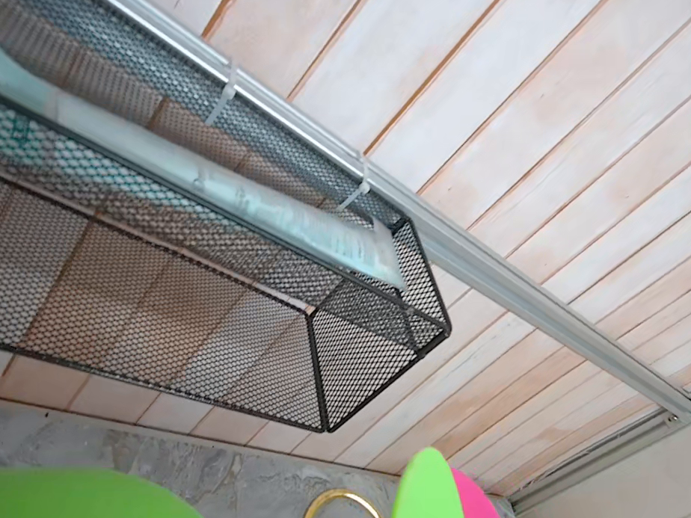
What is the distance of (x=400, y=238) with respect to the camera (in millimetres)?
389

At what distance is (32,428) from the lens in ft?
1.623

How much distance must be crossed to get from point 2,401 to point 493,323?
518mm

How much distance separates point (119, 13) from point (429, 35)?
19.6cm

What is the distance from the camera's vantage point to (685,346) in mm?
715

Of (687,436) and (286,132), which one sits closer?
(286,132)

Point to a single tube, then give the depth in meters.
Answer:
[164,155], 0.255 meters

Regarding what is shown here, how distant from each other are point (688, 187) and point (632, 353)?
291 mm

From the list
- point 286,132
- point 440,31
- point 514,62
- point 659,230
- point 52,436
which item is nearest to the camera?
point 286,132

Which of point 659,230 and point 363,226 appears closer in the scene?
point 363,226

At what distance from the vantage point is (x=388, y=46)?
0.360 metres

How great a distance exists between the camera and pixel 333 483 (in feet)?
2.267

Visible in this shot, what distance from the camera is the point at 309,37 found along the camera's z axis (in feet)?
1.134

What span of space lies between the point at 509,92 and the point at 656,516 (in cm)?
79.8

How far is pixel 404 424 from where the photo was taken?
0.717 m

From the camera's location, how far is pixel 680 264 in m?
0.588

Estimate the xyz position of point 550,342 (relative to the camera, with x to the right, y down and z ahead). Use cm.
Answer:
(28.0, 10.9, 65.9)

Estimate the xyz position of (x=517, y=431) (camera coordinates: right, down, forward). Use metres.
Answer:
(0.294, 0.276, 0.817)
